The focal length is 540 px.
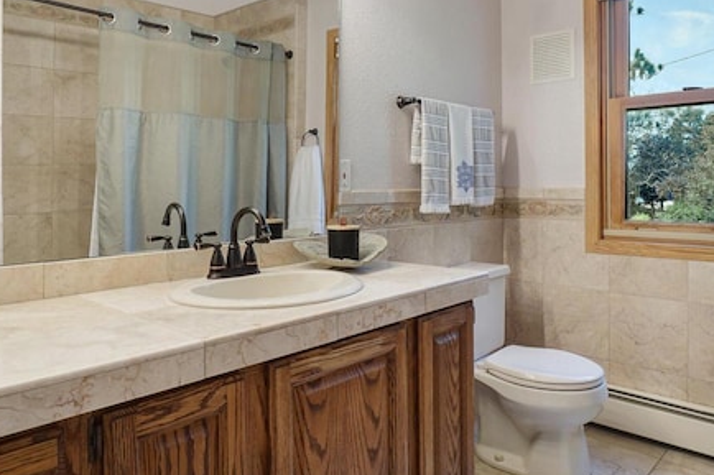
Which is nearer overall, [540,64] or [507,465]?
[507,465]

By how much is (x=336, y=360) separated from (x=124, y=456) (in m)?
0.47

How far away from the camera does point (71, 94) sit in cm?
133

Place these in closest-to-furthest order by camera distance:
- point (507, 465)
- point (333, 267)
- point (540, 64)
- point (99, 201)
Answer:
point (99, 201)
point (333, 267)
point (507, 465)
point (540, 64)

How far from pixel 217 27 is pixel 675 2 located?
2.02m

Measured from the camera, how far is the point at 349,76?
2.01 meters

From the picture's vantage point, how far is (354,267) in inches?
67.0

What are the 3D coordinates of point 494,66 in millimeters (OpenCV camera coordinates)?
(705, -882, 2762)

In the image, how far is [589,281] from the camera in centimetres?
261

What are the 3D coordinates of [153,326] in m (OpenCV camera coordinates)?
(-0.38, 0.17, 1.01)

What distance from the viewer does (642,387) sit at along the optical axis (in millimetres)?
2490

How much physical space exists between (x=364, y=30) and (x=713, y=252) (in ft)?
5.58

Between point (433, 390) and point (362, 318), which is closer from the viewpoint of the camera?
point (362, 318)

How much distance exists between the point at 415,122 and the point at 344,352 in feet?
4.25

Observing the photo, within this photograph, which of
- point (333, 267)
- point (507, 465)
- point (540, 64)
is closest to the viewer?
point (333, 267)

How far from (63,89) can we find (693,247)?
243 cm

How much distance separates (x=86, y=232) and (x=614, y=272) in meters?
2.22

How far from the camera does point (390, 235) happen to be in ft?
7.19

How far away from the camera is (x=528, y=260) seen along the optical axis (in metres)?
2.80

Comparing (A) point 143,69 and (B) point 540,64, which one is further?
(B) point 540,64

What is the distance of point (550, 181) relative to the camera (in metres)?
2.70

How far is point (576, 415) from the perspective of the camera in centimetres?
198

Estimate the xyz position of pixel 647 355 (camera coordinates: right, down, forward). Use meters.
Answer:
(1.30, 0.53, 2.47)
